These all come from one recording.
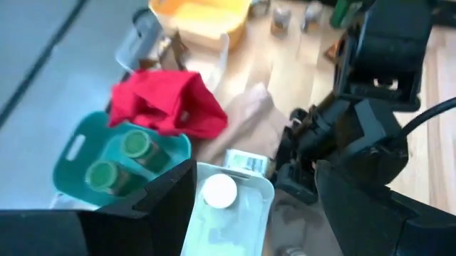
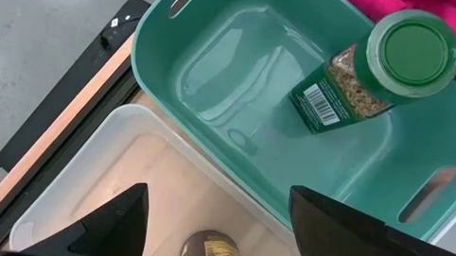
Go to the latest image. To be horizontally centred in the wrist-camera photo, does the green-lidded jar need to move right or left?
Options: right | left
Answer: left
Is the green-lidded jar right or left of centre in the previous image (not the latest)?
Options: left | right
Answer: left
